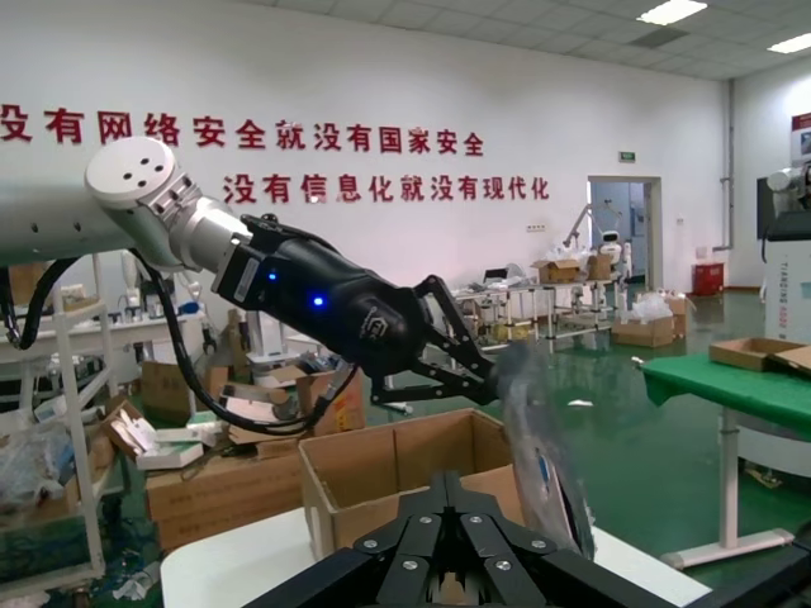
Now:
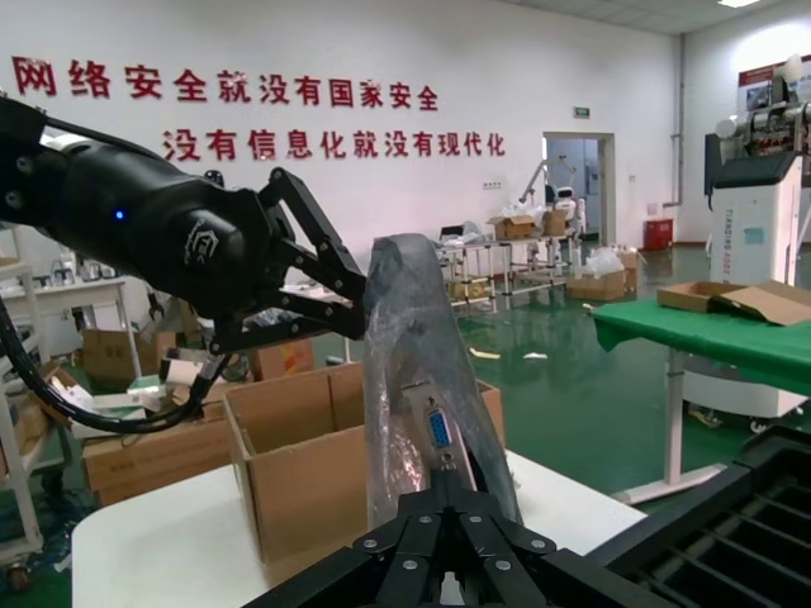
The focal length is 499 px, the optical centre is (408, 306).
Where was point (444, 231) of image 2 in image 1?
[487, 273]
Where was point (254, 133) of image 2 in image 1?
[307, 178]
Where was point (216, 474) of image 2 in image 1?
[286, 517]
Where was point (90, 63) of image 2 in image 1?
[163, 116]
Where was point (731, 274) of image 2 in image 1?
[788, 328]
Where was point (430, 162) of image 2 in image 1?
[474, 205]
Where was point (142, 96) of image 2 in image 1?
[207, 145]
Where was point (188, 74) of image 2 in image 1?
[249, 123]
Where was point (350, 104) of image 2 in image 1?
[398, 150]
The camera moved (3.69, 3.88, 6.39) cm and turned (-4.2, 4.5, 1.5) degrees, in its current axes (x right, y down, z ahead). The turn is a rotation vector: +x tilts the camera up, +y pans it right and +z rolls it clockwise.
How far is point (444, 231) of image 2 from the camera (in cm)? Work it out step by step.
In image 1: (487, 273)
Lens distortion: small
Without the rotation = (487, 273) rotated by (4.2, -4.5, -1.5) degrees = (446, 235)
Disparity in y = 235 − 231 = 4 px, too small to triangulate
Depth by eye ≈ 484.3 cm
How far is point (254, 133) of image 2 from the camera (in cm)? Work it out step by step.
In image 1: (307, 178)
Lens distortion: small
Without the rotation = (307, 178) rotated by (4.2, -4.5, -1.5) degrees = (259, 139)
Disparity in y = 139 − 133 = 6 px, too small to triangulate
Depth by eye ≈ 491.7 cm
